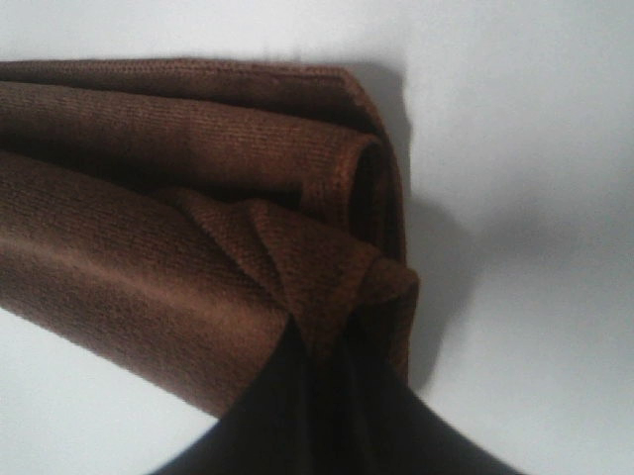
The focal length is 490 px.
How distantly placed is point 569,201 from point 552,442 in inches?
2.78

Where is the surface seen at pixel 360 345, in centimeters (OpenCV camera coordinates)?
(0.8, 2.5, 9.8)

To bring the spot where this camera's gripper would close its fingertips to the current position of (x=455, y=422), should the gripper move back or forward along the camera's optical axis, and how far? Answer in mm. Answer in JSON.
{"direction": "forward", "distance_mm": 33}

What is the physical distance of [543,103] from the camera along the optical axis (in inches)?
4.72

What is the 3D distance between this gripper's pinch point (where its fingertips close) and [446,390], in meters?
0.054

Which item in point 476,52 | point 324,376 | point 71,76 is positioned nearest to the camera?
point 324,376

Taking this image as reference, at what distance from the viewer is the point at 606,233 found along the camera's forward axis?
122 millimetres

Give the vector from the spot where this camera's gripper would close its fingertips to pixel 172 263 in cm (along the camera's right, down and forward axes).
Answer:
(-3.7, -2.0, 0.8)

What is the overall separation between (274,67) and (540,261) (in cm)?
9.0

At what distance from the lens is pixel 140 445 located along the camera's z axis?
0.221 metres

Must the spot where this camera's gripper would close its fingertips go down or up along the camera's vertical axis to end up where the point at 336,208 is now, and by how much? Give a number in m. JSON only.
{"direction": "up", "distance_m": 0.034}

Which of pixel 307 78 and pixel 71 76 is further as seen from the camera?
pixel 71 76

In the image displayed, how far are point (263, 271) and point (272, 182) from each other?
0.028 meters

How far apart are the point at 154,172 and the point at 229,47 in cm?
4.5

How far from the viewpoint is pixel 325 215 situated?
125 mm

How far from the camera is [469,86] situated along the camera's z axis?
0.126 m

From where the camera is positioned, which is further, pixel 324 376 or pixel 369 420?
pixel 324 376

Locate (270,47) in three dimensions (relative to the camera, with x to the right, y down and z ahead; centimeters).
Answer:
(-1.3, -5.0, 14.5)

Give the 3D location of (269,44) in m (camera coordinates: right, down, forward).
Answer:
(-0.014, -0.051, 0.144)

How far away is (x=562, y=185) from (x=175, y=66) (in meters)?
0.116

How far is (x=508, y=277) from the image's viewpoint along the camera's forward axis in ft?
0.441

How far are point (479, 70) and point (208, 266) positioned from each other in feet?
0.274

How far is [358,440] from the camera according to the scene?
0.225ft

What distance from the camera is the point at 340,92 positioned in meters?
0.133

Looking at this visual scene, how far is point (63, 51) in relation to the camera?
0.579 ft

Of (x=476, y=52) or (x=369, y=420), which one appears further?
(x=476, y=52)

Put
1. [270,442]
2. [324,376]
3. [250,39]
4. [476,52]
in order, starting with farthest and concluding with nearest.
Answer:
[250,39] > [476,52] > [324,376] > [270,442]
